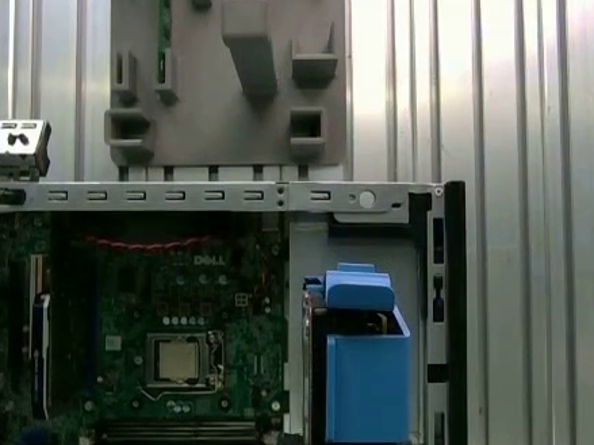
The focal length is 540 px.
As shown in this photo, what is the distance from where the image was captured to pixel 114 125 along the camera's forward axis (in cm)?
44.1

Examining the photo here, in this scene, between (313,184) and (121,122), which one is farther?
(121,122)

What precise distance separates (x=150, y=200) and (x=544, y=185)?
352mm

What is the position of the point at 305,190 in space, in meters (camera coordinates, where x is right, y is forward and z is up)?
(0.005, 0.303, 0.018)

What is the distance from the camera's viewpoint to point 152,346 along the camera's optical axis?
448 mm

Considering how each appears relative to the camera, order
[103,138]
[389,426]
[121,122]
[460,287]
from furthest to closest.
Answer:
[103,138], [121,122], [460,287], [389,426]

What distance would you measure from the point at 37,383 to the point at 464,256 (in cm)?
30.6

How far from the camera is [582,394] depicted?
463 millimetres

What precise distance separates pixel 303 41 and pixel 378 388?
1.343 ft

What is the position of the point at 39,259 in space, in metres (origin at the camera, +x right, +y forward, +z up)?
(-0.211, 0.444, -0.030)

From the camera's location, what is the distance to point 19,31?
1.605ft

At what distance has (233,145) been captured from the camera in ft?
1.55

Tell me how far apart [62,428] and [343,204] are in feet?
1.05

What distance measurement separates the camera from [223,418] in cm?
44.6

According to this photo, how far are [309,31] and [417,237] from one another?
0.25 metres

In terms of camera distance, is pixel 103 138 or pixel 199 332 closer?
pixel 199 332

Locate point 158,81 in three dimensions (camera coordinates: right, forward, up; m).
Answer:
(-0.115, 0.455, 0.118)

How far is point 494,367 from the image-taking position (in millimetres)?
466

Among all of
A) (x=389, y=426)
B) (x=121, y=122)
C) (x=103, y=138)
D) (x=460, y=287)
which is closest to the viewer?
(x=389, y=426)

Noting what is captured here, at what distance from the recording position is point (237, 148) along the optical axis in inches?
18.62

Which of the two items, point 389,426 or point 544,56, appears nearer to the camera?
point 389,426

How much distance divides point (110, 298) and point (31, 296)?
0.06 m

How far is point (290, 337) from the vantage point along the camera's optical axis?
0.45 metres
